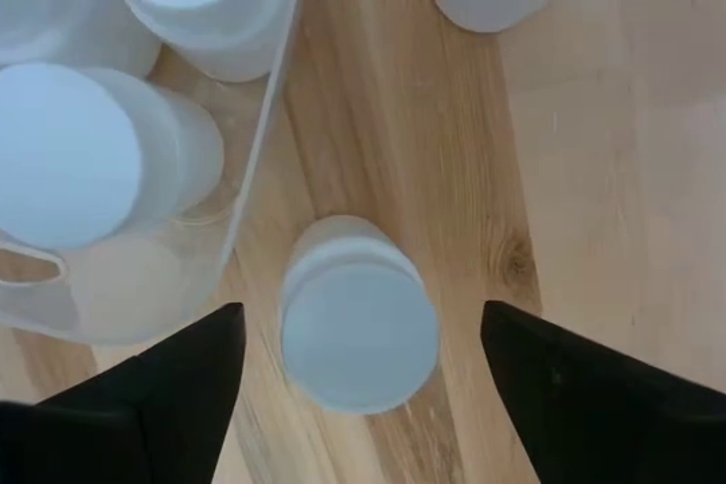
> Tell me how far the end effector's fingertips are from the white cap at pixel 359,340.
14 millimetres.
